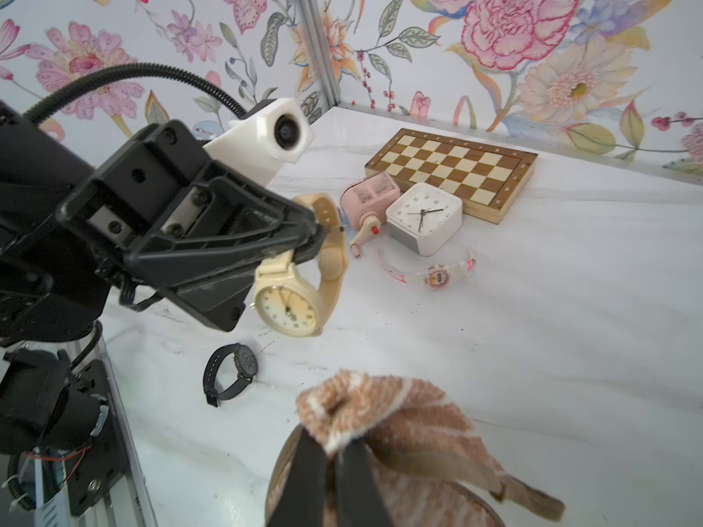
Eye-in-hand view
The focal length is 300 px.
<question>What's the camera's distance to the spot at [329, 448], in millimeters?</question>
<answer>74 mm.</answer>
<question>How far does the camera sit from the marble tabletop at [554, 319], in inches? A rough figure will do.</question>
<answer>14 in.</answer>
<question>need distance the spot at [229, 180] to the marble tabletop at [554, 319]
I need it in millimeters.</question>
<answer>366 mm.</answer>
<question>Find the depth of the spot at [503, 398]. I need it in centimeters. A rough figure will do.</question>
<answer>32 cm.</answer>
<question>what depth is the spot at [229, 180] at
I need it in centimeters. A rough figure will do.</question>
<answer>14 cm.</answer>
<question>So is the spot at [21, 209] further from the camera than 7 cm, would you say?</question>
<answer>Yes.</answer>
